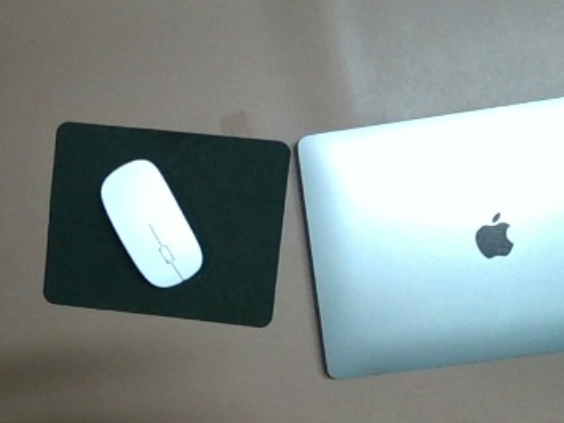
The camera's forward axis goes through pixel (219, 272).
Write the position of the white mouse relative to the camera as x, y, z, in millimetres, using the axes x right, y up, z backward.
(-59, 42, -517)

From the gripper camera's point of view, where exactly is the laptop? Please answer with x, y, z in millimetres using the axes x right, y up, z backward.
(237, 33, -513)

